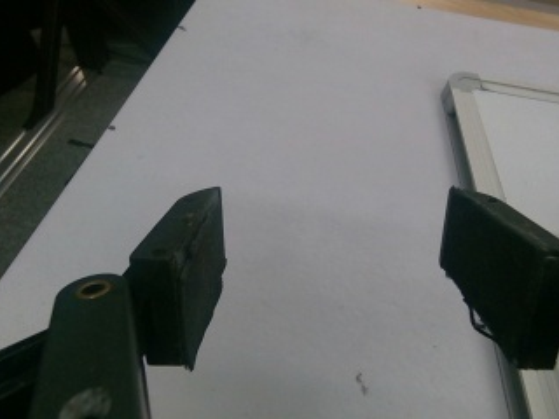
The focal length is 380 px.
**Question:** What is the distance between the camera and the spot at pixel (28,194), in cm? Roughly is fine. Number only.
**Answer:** 97

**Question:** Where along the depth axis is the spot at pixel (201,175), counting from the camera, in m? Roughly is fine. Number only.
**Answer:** 0.20

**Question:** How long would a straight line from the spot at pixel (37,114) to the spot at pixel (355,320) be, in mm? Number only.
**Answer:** 1267

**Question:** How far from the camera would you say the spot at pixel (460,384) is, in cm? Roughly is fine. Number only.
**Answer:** 15

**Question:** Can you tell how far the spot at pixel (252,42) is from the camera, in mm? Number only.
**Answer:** 286

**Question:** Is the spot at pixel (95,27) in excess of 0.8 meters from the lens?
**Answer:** yes

